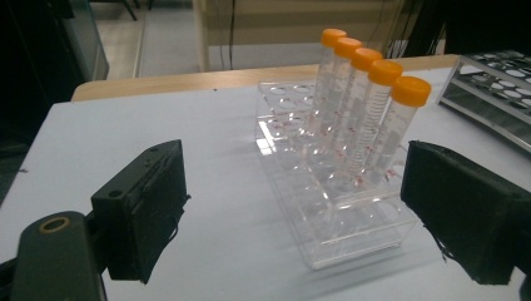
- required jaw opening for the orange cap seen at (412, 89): 0.8 inches.
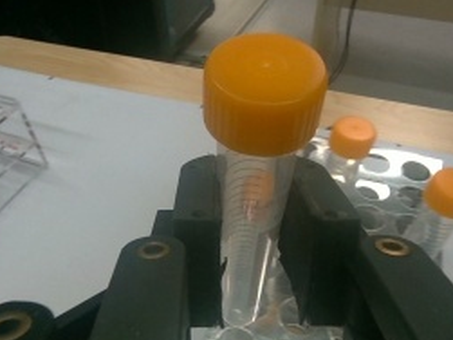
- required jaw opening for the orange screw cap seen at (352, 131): 0.8 inches.
